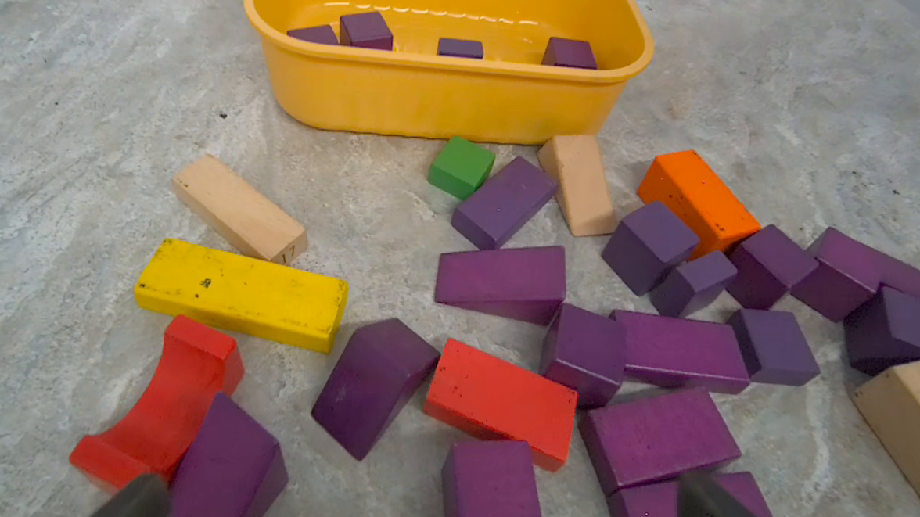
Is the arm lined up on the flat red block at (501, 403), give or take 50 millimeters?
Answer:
No
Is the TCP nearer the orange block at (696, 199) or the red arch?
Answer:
red arch
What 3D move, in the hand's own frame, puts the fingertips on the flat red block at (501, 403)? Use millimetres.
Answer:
right by 32, down by 83 and forward by 96
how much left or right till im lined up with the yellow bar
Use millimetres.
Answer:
left by 82
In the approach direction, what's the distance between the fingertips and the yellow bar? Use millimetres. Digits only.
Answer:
129
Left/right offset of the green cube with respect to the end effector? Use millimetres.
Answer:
right by 20
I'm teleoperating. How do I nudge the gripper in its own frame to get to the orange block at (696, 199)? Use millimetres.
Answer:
right by 149, down by 45 and forward by 193
